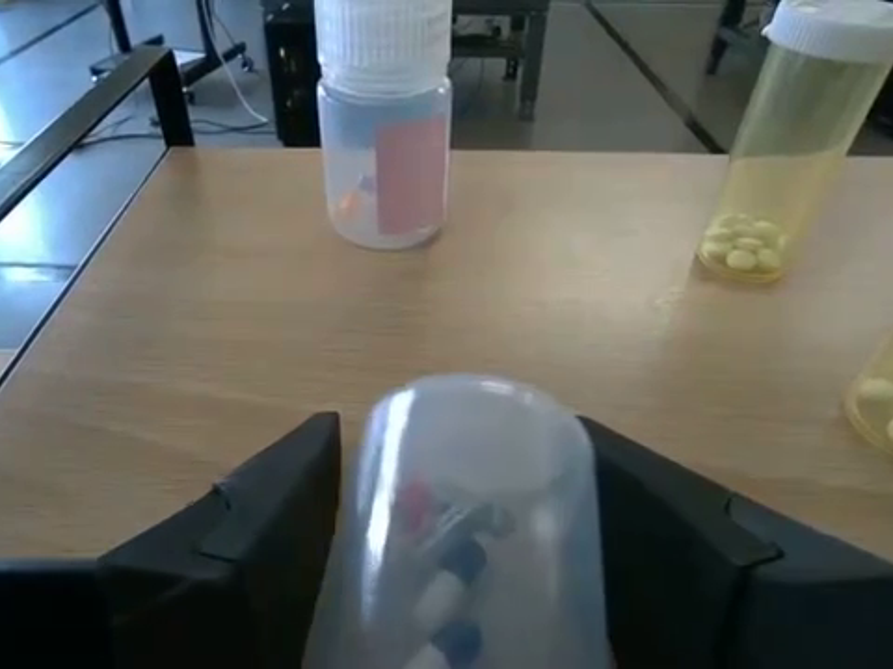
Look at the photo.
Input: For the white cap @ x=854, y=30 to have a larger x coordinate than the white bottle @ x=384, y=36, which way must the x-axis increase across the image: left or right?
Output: right
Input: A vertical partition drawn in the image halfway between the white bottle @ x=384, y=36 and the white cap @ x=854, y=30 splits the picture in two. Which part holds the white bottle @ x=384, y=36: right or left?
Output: left
